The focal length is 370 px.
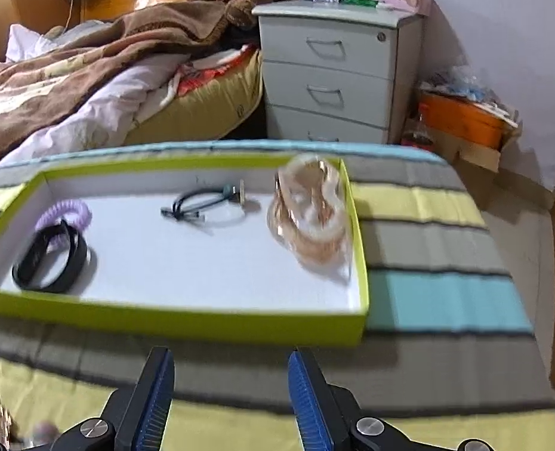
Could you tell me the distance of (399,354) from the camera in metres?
0.189

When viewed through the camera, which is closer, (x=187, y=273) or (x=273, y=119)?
(x=187, y=273)

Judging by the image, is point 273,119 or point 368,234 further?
point 273,119

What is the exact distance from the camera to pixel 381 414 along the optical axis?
16.2 centimetres

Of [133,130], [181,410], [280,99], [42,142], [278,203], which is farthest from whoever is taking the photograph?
[280,99]

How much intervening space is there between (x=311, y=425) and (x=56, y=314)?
180 mm

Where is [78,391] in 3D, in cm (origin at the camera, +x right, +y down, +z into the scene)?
(-10.9, 9.1, 16.6)

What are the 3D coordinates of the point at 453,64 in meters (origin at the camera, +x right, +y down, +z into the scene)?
(0.636, -0.579, 1.108)

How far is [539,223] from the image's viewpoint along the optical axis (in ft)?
3.576

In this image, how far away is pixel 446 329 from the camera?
0.200 m

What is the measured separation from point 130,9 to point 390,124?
1.521 meters

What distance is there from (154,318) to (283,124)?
99.4 cm

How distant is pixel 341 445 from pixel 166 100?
35.02 inches

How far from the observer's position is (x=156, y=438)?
0.078 m

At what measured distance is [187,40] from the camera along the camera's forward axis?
94.5 centimetres

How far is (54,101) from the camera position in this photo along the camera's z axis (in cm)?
77.4

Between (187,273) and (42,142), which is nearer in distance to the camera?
(187,273)

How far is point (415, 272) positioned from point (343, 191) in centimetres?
7.6

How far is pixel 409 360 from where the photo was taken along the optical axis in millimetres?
186

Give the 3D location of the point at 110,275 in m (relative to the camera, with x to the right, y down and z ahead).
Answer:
(-0.115, 0.033, 0.233)

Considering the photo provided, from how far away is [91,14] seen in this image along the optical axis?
68.05 inches

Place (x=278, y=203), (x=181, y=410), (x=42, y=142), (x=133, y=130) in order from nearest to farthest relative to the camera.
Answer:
(x=181, y=410) < (x=278, y=203) < (x=42, y=142) < (x=133, y=130)

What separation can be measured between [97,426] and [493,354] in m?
0.211
